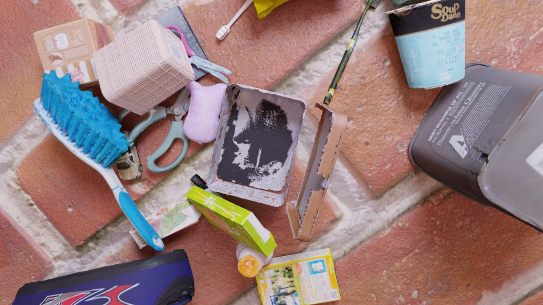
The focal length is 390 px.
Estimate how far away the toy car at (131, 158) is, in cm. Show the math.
Opposite edges: (121, 131), (135, 179)
True size across the line of sight ≈ 8.8 cm
Size in pixels = √((135 − 121)² + (179 − 131)²) = 50 px
Distance = focal length × true size ÷ size in pixels = 390 × 8.8 ÷ 50 = 68.6 cm
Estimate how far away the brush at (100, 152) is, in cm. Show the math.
Opposite edges: (35, 100), (163, 248)
True size across the line of sight ≈ 31.0 cm
Size in pixels = √((163 − 35)² + (248 − 100)²) = 196 px
Distance = focal length × true size ÷ size in pixels = 390 × 31.0 ÷ 196 = 61.7 cm
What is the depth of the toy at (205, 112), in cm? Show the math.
Opposite edges: (206, 86), (200, 143)
True size across the line of sight ≈ 9.6 cm
Size in pixels = √((206 − 200)² + (143 − 86)²) = 57 px
Distance = focal length × true size ÷ size in pixels = 390 × 9.6 ÷ 57 = 65.7 cm
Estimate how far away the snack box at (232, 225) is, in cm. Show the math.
Opposite edges: (187, 192), (276, 246)
True size across the line of sight ≈ 16.5 cm
Size in pixels = √((276 − 187)² + (246 − 192)²) = 104 px
Distance = focal length × true size ÷ size in pixels = 390 × 16.5 ÷ 104 = 61.9 cm
